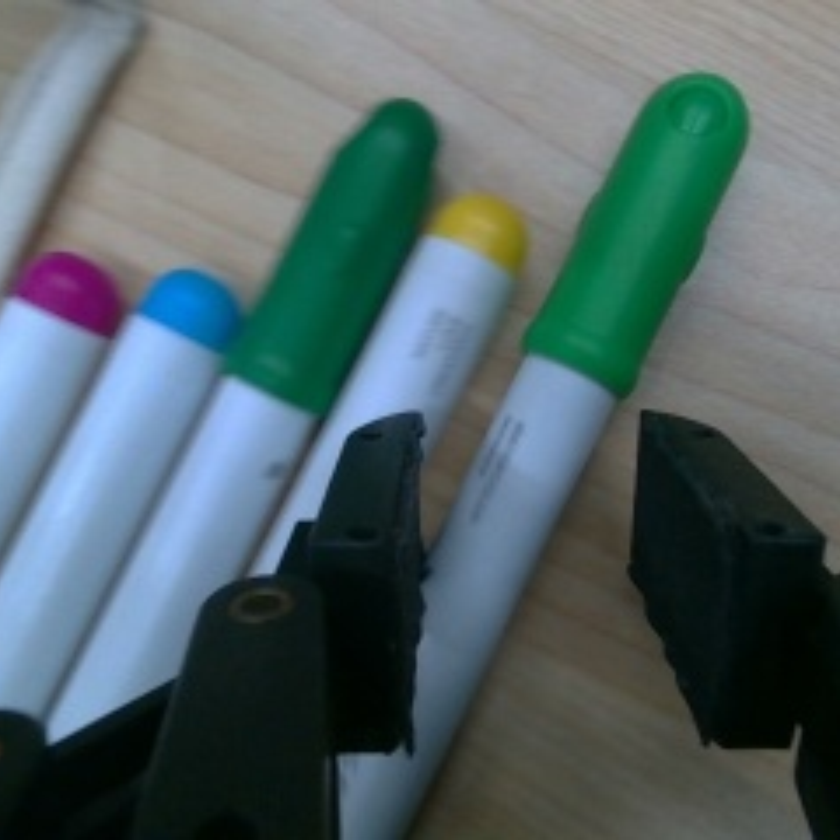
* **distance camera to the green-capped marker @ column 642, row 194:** 0.107 metres
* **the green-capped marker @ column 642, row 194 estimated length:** 0.047 metres
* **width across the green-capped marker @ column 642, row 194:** 0.017 metres
